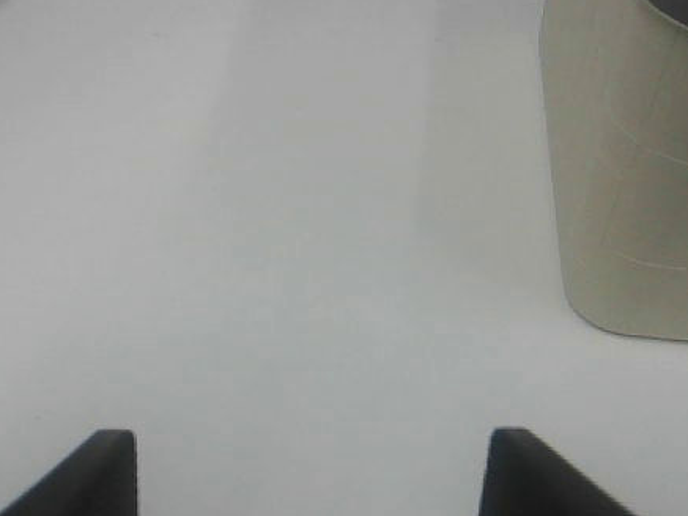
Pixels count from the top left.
The lateral move that lines the hand up with the beige bin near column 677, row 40 is 0.14 metres to the right.
The gripper's remaining advance to be level with the beige bin is 0.21 metres.
Looking through the wrist camera, the vertical separation between the gripper's forward line and the beige bin is 0.05 metres up.
